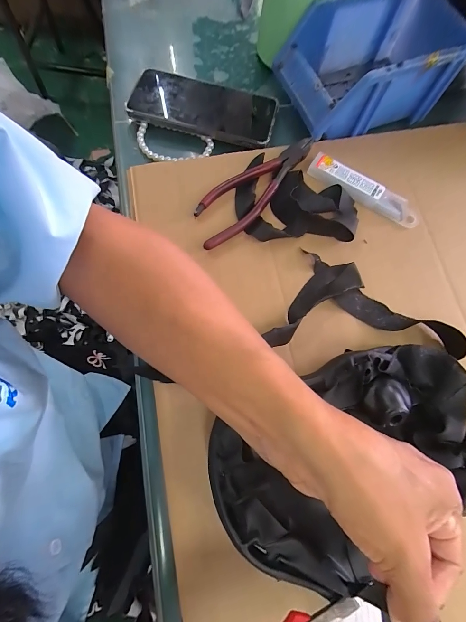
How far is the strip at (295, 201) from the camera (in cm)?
28.1
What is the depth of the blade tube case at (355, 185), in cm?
29.2
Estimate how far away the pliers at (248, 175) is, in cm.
28.8
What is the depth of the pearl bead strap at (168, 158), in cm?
31.8
